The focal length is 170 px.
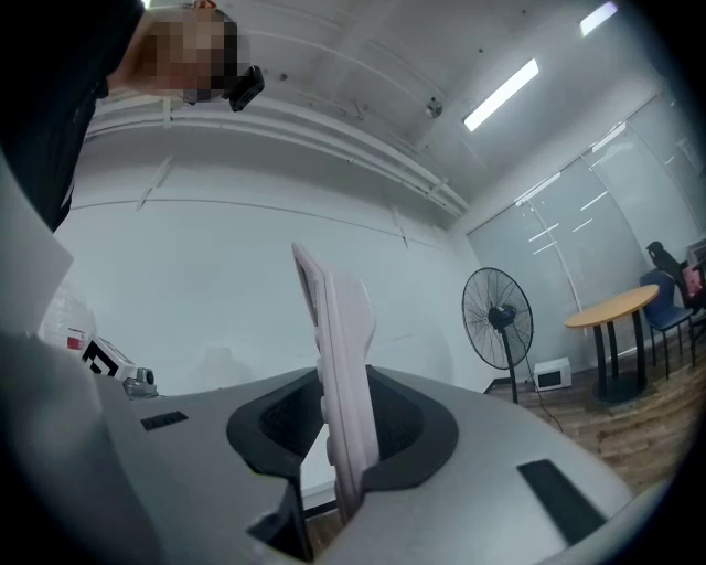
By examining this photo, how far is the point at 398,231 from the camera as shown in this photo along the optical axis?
1758mm

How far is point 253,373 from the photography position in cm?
71.6

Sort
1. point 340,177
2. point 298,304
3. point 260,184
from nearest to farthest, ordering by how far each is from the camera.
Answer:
point 298,304 → point 260,184 → point 340,177

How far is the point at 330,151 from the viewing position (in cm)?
124.1

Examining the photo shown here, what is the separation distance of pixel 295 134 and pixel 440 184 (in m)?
1.646

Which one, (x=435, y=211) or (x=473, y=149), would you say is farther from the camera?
(x=435, y=211)

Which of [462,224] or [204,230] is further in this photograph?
[462,224]

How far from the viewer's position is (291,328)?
902 mm

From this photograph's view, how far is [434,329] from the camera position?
1441mm

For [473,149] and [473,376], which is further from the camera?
[473,149]

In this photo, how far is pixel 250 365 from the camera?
28.61 inches

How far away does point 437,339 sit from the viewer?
1.413 meters

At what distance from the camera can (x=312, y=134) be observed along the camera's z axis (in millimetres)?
1087

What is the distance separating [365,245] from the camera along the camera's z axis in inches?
56.04

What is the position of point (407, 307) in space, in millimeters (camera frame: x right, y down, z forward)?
(480, 223, 1381)

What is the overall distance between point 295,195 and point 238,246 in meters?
0.663

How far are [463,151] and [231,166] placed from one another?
9.776 ft

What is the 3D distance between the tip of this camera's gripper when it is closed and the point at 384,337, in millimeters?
1139

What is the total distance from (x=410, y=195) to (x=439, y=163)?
0.707 meters

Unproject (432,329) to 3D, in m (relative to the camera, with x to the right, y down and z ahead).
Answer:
(0.758, 0.449, 1.433)

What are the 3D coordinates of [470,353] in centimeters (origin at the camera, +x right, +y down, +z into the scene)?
(136.7, 83.3, 159.1)

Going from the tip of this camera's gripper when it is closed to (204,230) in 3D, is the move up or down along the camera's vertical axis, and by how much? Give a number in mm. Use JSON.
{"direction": "up", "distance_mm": 380}

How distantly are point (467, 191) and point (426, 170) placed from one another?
1145 mm

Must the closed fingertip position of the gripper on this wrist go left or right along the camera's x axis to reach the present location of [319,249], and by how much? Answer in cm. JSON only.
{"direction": "left", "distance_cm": 22.9}

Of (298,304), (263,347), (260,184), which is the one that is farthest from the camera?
(260,184)

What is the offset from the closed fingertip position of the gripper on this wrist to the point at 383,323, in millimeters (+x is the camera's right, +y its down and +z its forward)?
(241, 262, 1094)

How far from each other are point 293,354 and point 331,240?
85.9 centimetres
